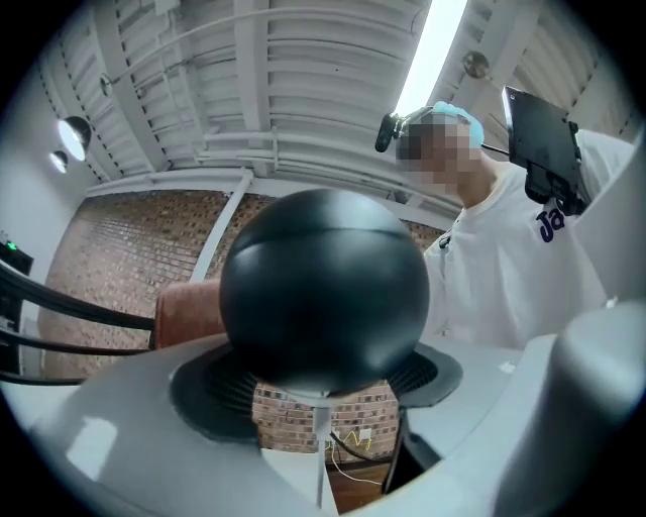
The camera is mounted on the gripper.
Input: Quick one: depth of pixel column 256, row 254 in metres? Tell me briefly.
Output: Close to 0.07m.
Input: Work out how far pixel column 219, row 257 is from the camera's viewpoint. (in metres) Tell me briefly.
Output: Maybe 1.16m.
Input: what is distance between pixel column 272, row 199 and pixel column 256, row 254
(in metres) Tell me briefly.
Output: 1.62m or so.
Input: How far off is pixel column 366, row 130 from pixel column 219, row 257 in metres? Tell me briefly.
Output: Looks like 1.89m.
